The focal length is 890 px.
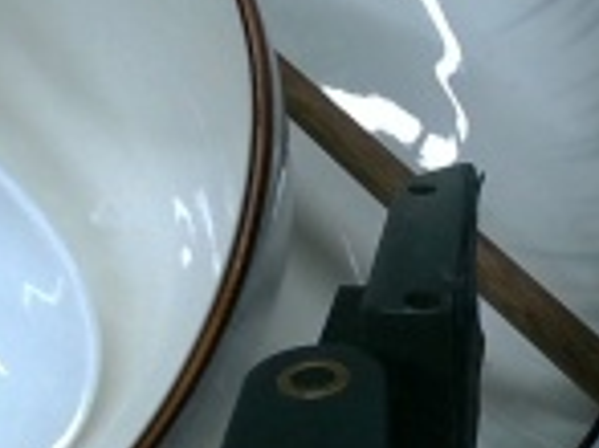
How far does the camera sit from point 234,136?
13.6 centimetres

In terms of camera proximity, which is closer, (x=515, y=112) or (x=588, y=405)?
(x=588, y=405)

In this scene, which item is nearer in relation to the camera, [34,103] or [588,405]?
[588,405]

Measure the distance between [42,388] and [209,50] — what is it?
5.6 centimetres

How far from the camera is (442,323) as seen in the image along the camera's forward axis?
74 millimetres

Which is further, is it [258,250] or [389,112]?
[389,112]

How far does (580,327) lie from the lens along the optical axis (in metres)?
0.12

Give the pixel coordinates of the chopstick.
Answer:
[527,291]

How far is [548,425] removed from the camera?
131 mm

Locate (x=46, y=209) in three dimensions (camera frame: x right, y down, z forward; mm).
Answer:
(-40, -2, 158)

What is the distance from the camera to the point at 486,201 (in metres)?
0.16

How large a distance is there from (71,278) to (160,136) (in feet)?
0.09

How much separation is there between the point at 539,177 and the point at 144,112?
68 millimetres

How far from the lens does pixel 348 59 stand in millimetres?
173

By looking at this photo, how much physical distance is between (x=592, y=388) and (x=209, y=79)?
70mm

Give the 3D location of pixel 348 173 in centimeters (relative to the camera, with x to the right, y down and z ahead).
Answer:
(0.9, -0.9, 15.4)

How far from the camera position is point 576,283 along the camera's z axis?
143mm

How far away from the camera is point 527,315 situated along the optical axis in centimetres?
12.2
